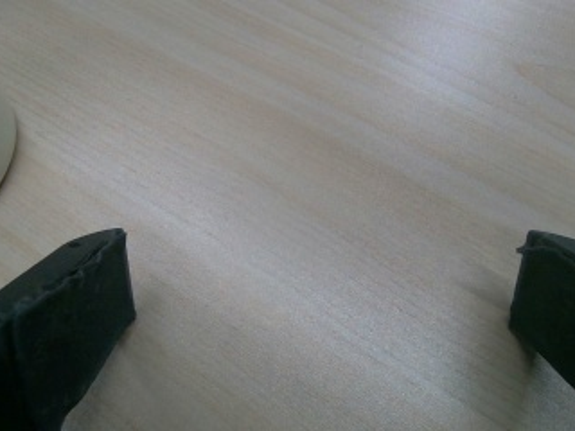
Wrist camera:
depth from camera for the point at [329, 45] approx. 141 millimeters
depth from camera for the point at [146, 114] approx. 126 millimeters
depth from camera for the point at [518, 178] approx. 117 millimeters
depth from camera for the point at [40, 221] approx. 109 millimeters
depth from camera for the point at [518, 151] approx. 121 millimeters
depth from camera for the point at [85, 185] approx. 114 millimeters
